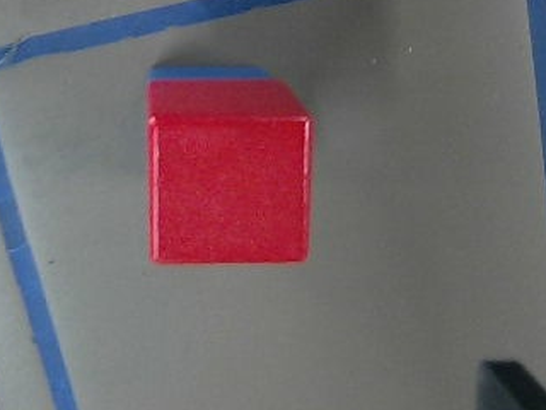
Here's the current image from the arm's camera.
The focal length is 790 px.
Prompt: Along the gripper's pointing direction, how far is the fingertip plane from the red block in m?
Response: 0.085

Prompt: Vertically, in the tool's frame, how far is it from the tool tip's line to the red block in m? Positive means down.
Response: -0.033

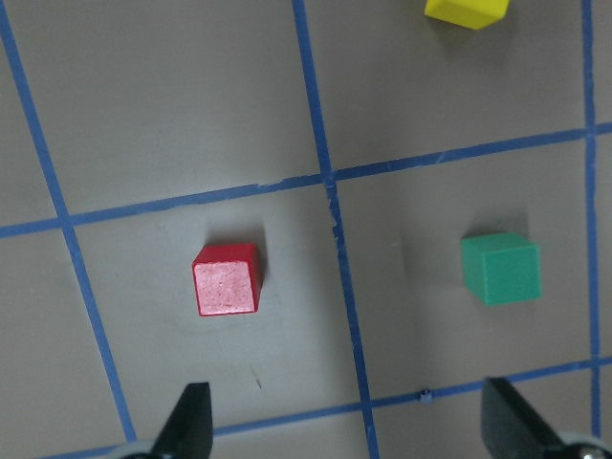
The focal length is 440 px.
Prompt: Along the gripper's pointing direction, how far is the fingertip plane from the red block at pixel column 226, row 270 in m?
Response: 0.208

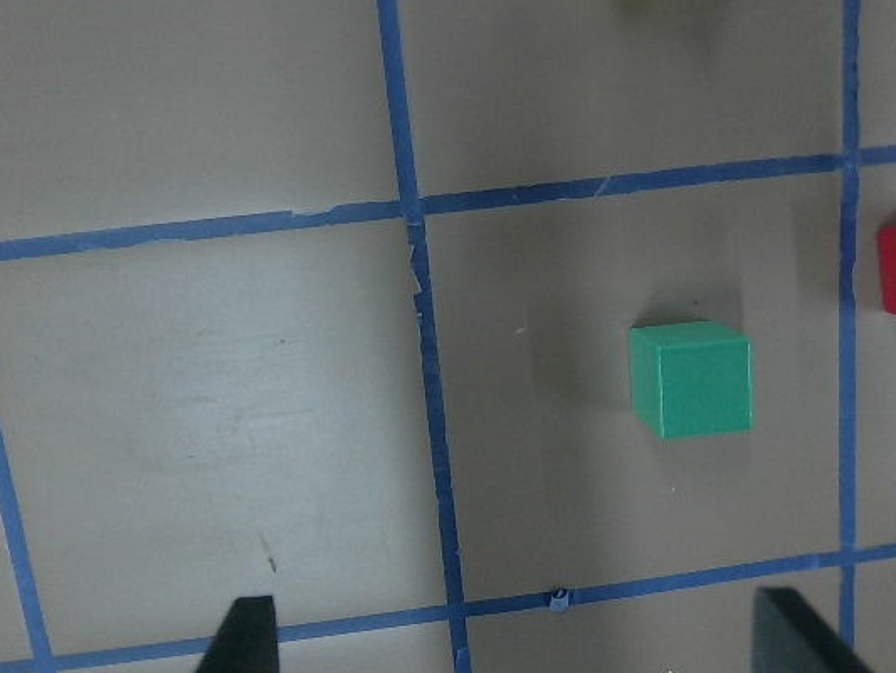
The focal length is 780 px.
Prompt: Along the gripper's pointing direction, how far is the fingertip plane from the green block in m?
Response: 0.240

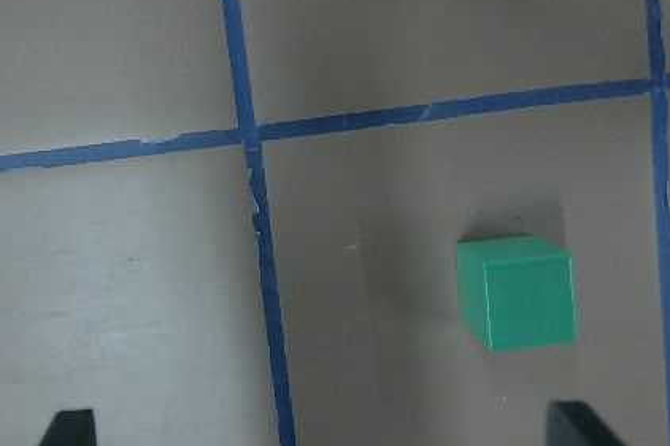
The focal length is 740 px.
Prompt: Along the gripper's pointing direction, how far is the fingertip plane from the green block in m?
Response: 0.233

